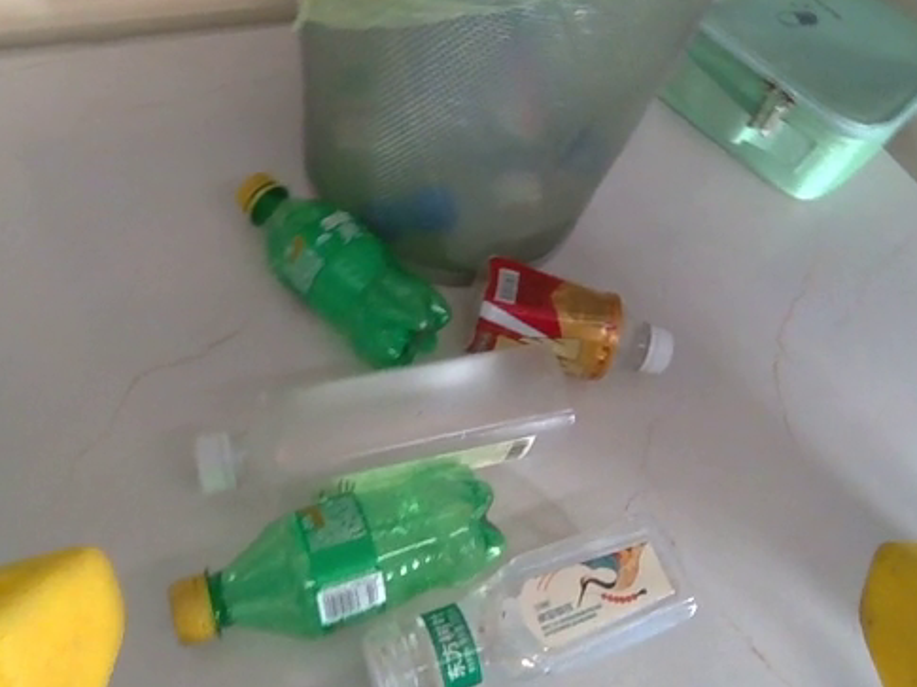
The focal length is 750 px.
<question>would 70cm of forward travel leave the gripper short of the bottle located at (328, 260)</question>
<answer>no</answer>
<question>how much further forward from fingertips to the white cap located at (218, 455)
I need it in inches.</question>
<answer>Approximately 9.3in.</answer>
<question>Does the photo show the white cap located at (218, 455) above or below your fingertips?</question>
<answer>In the photo, the white cap located at (218, 455) is above the fingertips.</answer>
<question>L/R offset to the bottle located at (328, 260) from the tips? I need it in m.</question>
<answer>Estimate: 0.092m to the left.</answer>
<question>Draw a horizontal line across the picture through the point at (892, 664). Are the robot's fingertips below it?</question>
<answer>No.</answer>
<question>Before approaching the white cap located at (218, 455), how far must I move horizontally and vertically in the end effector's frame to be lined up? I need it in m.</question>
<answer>You'd move 0.134m to the left and 0.157m down.</answer>
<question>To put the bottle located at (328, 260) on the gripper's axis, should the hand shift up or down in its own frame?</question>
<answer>You'd move down.</answer>
